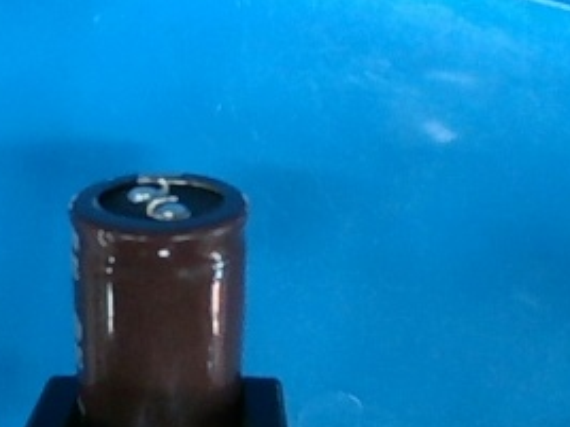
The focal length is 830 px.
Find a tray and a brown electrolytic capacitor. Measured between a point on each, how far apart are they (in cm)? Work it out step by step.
Tray: at (539, 103), depth ≈ 18.1 cm
Brown electrolytic capacitor: at (156, 238), depth ≈ 12.4 cm
Difference in the image plane ≈ 8.4 cm
Depth difference = 18.1 − 12.4 = 5.7 cm
Total distance = √(difference in the image plane² + depth difference²) = √(8.4² + 5.7²) = 10.2 cm
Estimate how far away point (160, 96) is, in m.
0.178
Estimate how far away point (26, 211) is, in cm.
18.1
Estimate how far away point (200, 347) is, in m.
0.130
